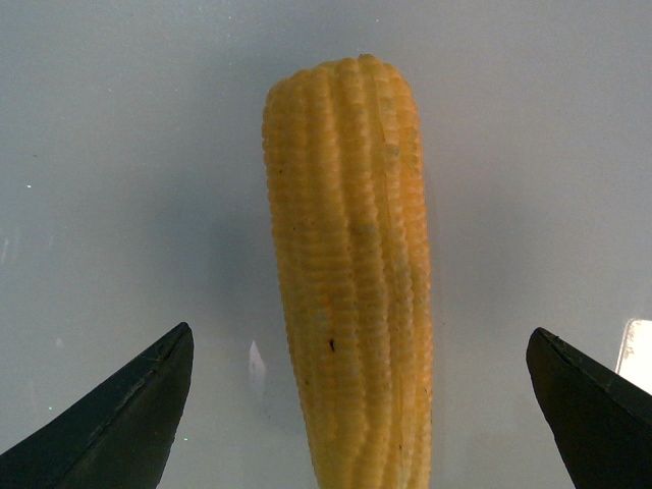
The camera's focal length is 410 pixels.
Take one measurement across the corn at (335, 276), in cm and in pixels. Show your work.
Actual size ~ 4.5 cm
Edges: (279, 281), (429, 268)
Apparent size = sqrt((429 - 279)**2 + (281 - 268)**2) = 151 px
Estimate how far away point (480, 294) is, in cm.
16.1
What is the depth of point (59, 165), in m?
0.161
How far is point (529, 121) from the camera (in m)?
0.156
